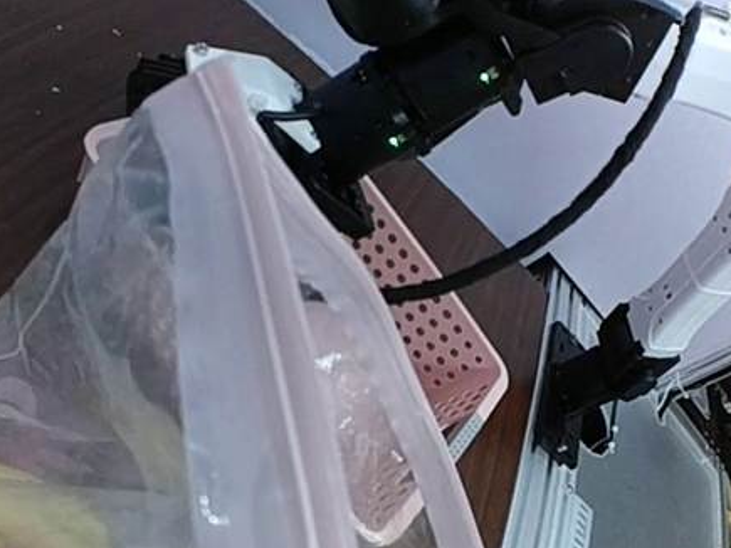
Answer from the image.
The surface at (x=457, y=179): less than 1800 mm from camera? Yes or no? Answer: yes
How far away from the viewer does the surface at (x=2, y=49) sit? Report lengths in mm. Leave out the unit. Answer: 380
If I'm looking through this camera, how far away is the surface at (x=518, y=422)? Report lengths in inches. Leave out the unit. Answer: 21.7
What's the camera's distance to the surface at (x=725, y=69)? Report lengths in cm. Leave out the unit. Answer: 25.2
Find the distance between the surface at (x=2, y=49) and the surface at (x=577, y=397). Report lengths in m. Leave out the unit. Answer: 0.668
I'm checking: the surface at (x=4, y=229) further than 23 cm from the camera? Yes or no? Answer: yes
